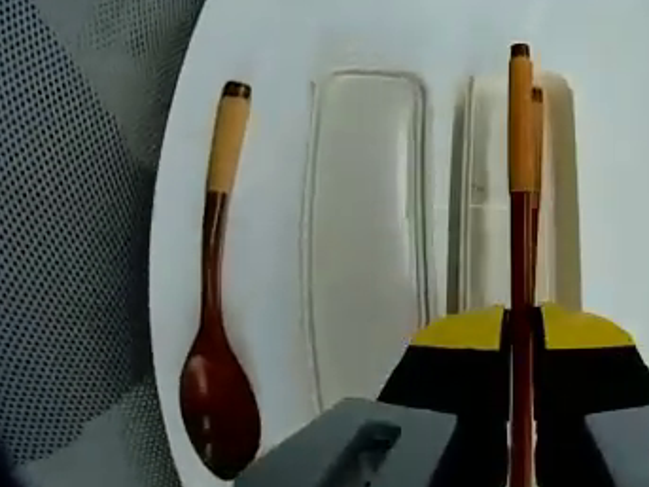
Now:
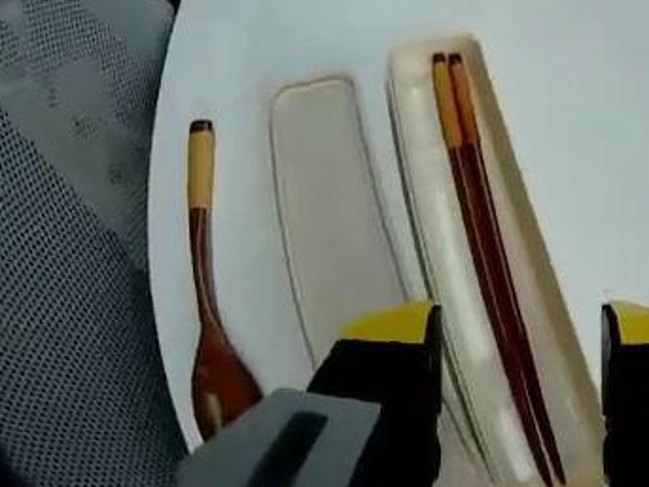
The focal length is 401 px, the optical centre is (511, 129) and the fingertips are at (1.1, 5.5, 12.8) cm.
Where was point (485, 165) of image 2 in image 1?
[538, 220]
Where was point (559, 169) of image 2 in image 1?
[609, 243]
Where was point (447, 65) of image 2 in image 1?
[529, 101]
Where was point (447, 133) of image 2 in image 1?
[513, 178]
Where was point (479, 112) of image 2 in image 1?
[550, 167]
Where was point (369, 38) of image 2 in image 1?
[449, 37]
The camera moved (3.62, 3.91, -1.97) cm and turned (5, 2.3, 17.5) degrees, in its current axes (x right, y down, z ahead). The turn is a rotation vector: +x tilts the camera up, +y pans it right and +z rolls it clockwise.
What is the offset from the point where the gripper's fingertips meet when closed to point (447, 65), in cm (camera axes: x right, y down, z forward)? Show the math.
Match in image 1: (529, 101)
Lens distortion: small
Without the rotation = (529, 101) rotated by (-5, -2.3, -17.5) degrees = (509, 134)
Shift in y = 134 - 65 = 69 px
Pixels from centre = 134 - 129 = 5 px
Depth = (focal length * move down - pixels from centre * move ahead) / shift = (401 * 3.91 - 5 * (-1.97)) / 69 = (1567.91 - (-9.85)) / 69 = 1577.76 / 69 = 22.9 cm
Right of the camera = (x - centre x) * depth / focal length = (447 - 511) * 22.9 / 401 = -3.7 cm
Down from the camera = (y - centre y) * depth / focal length = (65 - 129) * 22.9 / 401 = -3.7 cm
From the fingertips = (right, down, depth) - fingertips = (-3.7, -3.7, 22.9) - (1.1, 5.5, 12.8) = (-4.8, -9.2, 10.1) cm
If I closed now, would that point be between the fingertips? no
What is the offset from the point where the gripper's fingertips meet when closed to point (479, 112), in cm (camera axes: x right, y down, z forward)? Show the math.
Match in image 1: (550, 167)
Lens distortion: small
Without the rotation = (550, 167) rotated by (-5, -2.3, -17.5) degrees = (549, 191)
Shift in y = 191 - 112 = 79 px
Pixels from centre = 191 - 129 = 62 px
Depth = (focal length * move down - pixels from centre * move ahead) / shift = (401 * 3.91 - 62 * (-1.97)) / 79 = (1567.91 - (-122.14)) / 79 = 1690.05 / 79 = 21.4 cm
Right of the camera = (x - centre x) * depth / focal length = (479 - 511) * 21.4 / 401 = -1.7 cm
Down from the camera = (y - centre y) * depth / focal length = (112 - 129) * 21.4 / 401 = -0.9 cm
From the fingertips = (right, down, depth) - fingertips = (-1.7, -0.9, 21.4) - (1.1, 5.5, 12.8) = (-2.8, -6.4, 8.6) cm
If I closed now, would that point be between the fingertips? no
